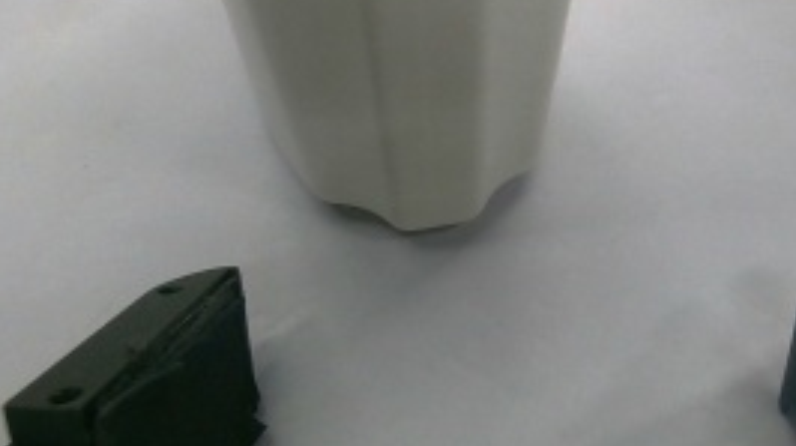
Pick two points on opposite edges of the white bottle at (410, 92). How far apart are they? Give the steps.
Physical span: about 4.3 cm
Edge pixels: (258, 92), (549, 92)
Span in the image = 549 - 258 = 291 px
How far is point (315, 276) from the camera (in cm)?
11.0
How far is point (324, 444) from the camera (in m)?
0.10
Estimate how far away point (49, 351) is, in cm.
10.2
